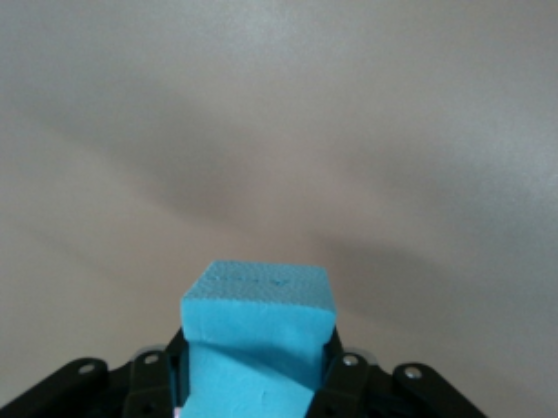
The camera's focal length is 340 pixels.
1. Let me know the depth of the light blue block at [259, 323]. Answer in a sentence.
The z-distance from the camera to the light blue block at [259, 323] is 12.2 centimeters.
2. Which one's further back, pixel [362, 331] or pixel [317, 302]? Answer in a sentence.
Looking at pixel [362, 331] and pixel [317, 302], the one further back is pixel [362, 331].
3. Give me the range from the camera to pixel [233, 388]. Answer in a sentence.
The distance between the camera and pixel [233, 388] comes out to 12.5 centimeters.
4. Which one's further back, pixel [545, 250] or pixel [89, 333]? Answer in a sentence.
Out of pixel [545, 250] and pixel [89, 333], the one further from the camera is pixel [89, 333].
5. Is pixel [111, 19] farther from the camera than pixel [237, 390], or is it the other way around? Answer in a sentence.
Comparing how far pixel [111, 19] and pixel [237, 390] are from the camera, the farther is pixel [111, 19].
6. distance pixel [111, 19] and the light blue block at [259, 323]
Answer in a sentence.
Taking depth into account, pixel [111, 19] and the light blue block at [259, 323] are 28.4 centimeters apart.
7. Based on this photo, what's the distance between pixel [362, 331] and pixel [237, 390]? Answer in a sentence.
Pixel [362, 331] and pixel [237, 390] sit about 24.0 centimeters from each other.
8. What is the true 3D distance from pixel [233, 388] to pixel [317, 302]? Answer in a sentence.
Going straight from pixel [233, 388] to pixel [317, 302] covers 4.4 centimeters.
